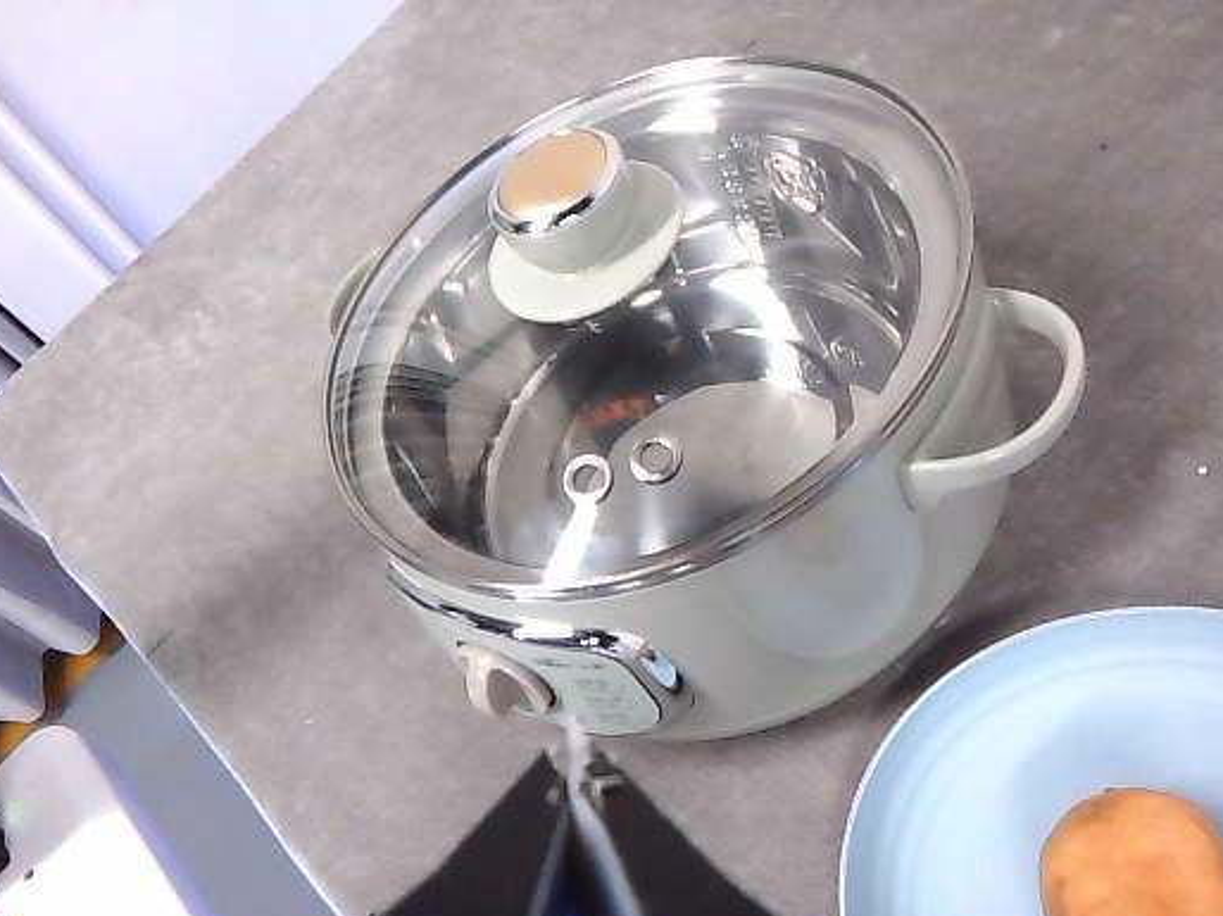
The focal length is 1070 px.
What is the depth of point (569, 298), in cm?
34.3
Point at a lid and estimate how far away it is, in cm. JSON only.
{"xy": [653, 334], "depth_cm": 48.7}
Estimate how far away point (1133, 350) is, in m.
0.441
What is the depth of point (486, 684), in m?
0.358
